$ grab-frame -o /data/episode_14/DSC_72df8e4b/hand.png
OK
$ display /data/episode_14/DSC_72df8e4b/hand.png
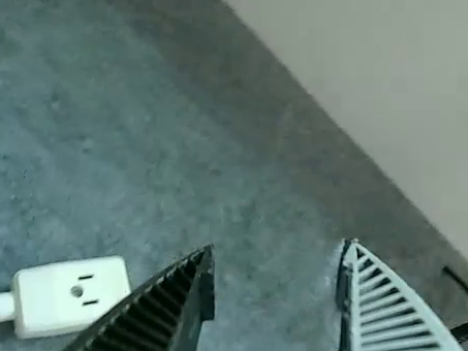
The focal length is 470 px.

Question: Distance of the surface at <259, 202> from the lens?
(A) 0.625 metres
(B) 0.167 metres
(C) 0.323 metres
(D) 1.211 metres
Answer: (C) 0.323 metres

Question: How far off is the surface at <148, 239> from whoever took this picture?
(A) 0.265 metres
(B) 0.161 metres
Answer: (A) 0.265 metres

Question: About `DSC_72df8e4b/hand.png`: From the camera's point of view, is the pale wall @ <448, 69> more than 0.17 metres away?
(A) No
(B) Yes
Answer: (B) Yes

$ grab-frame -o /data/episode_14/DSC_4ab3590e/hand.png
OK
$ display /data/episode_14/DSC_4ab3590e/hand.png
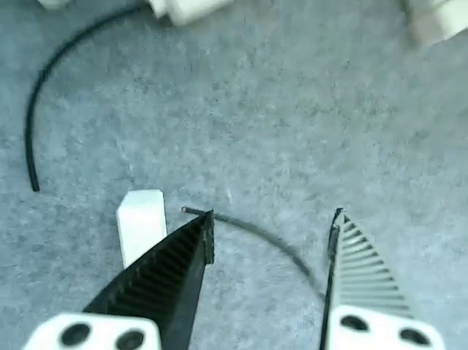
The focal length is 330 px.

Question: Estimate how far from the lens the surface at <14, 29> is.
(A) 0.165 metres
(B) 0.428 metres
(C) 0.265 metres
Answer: (A) 0.165 metres

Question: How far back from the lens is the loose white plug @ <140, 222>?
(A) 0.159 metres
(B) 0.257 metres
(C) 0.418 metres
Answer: (A) 0.159 metres

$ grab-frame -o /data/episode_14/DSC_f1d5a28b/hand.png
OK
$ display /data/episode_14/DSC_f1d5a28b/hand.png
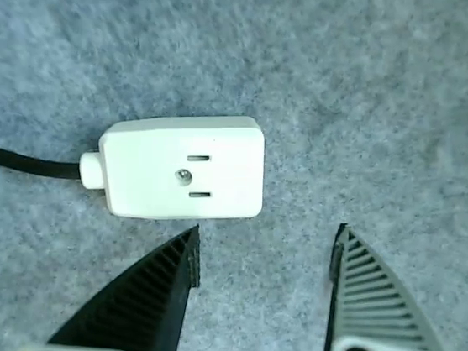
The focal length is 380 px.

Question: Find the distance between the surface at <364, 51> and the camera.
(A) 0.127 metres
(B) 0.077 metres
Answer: (A) 0.127 metres

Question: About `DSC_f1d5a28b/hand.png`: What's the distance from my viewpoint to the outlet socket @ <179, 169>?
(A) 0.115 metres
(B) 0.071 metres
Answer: (A) 0.115 metres

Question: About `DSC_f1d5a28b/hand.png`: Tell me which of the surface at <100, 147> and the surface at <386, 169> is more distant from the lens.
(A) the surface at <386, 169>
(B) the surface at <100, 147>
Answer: (A) the surface at <386, 169>

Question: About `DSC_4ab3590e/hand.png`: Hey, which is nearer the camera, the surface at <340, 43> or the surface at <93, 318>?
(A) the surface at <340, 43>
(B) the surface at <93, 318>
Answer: (B) the surface at <93, 318>

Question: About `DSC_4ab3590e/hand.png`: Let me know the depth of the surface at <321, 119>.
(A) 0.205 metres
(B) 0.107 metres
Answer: (A) 0.205 metres

